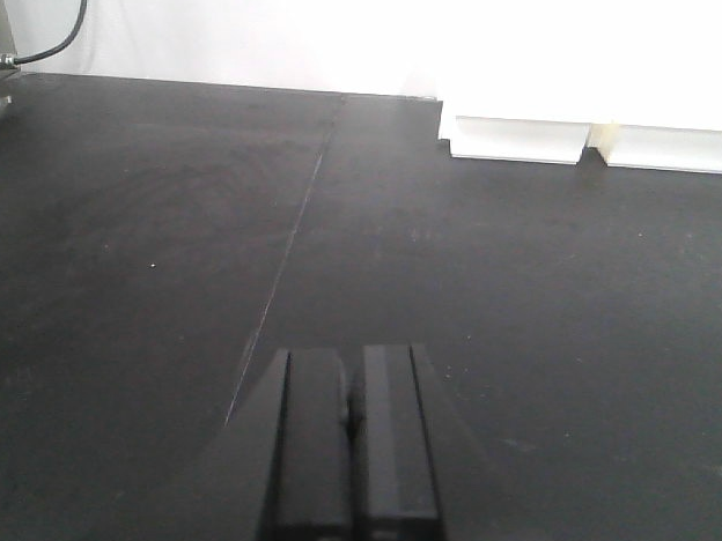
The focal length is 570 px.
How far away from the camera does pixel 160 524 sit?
0.064 m

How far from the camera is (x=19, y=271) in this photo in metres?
0.401

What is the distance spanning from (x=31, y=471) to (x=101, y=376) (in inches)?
2.45

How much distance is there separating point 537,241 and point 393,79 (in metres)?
0.395

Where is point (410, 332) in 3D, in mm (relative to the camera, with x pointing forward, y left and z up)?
(366, -31, -39)

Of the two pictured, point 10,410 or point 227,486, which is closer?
point 227,486

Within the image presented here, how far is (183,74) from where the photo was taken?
787 millimetres

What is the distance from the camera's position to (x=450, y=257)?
43.9 cm

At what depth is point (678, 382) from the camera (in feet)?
1.127

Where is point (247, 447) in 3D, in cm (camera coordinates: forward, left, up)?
(8.1, 1.6, -2.5)

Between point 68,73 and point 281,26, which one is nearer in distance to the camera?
point 281,26

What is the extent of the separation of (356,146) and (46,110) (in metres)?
0.376

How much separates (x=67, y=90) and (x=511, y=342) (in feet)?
2.156

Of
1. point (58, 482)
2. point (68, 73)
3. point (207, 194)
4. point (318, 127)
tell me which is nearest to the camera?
point (58, 482)

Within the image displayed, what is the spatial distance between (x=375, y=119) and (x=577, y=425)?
1.536ft

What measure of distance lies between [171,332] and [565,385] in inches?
9.32

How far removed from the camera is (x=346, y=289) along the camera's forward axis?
39.9 centimetres

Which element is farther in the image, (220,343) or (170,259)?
(170,259)

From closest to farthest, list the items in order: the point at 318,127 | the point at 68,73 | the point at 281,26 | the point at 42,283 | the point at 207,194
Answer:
the point at 42,283 < the point at 207,194 < the point at 318,127 < the point at 281,26 < the point at 68,73

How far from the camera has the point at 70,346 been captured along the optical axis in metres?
0.342

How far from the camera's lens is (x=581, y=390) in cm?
33.3

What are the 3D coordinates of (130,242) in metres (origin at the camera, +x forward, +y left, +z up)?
(0.437, 0.177, 0.022)

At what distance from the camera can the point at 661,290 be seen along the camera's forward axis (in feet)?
1.371
